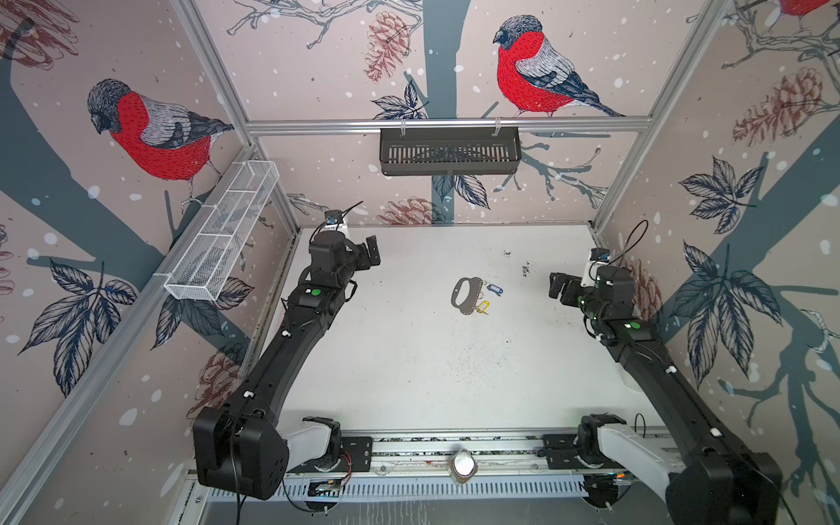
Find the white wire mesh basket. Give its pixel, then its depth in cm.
(201, 273), 71.9 cm
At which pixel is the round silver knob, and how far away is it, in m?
(463, 465), 0.641 m
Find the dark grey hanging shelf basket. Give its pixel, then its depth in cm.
(402, 152), 97.3 cm
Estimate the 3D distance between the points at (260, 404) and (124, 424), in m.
0.41
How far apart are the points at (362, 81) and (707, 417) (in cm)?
101.8
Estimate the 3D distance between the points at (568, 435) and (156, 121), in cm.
117.4
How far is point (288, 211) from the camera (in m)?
1.23
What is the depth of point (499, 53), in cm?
85.4
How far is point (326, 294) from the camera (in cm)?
56.5
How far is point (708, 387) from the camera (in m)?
0.77
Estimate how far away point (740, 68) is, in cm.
68.7
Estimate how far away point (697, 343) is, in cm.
80.2
